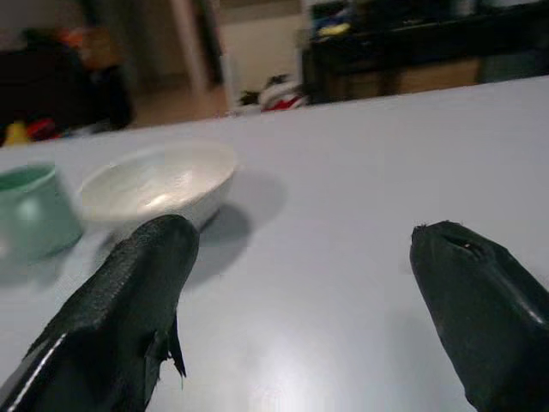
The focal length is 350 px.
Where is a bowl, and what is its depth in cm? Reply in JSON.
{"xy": [159, 185], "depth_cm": 39.6}
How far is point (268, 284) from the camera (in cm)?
27.2
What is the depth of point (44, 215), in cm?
33.4
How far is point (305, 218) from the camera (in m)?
0.342
